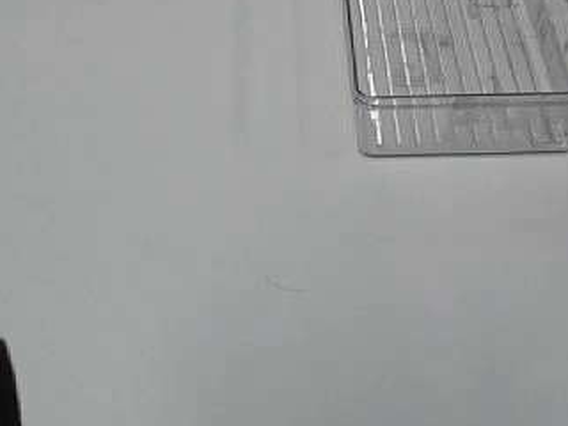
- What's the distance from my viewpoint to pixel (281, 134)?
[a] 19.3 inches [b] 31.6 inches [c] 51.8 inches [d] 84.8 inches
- [a] 19.3 inches
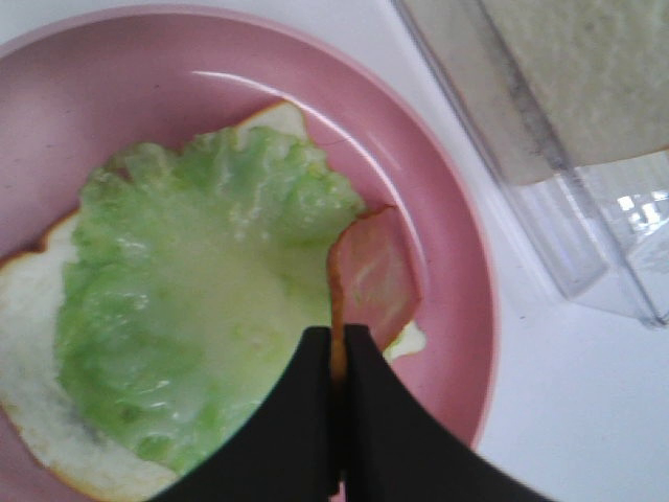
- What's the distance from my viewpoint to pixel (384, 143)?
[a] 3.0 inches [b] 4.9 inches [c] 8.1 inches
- [c] 8.1 inches
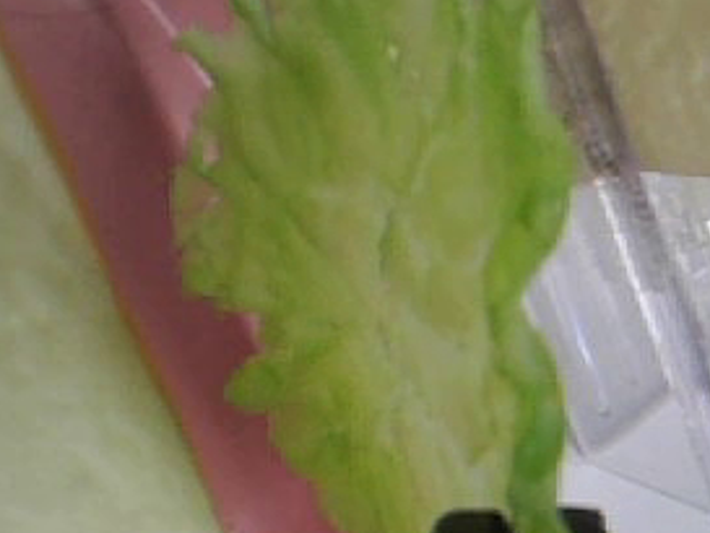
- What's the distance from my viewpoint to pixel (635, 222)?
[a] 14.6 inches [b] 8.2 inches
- [b] 8.2 inches
